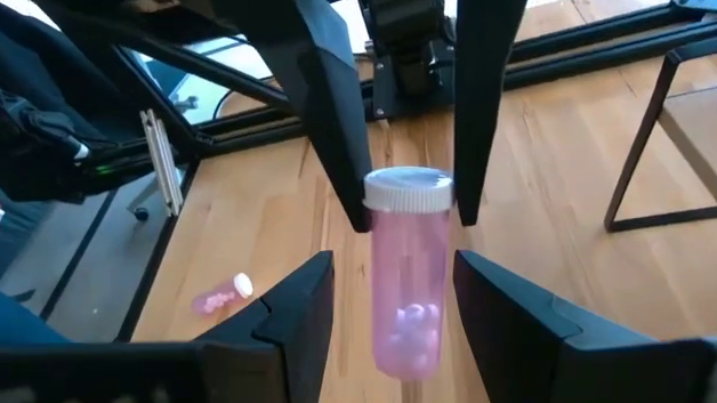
Q: Let me know the depth of pixel column 125, row 232.
A: About 1849 mm
Q: Let me know the depth of pixel column 276, row 274.
A: About 412 mm
Q: Let me know the depth of pixel column 333, row 56.
A: About 101 mm
Q: Let me know the depth of pixel column 528, row 188.
A: About 379 mm
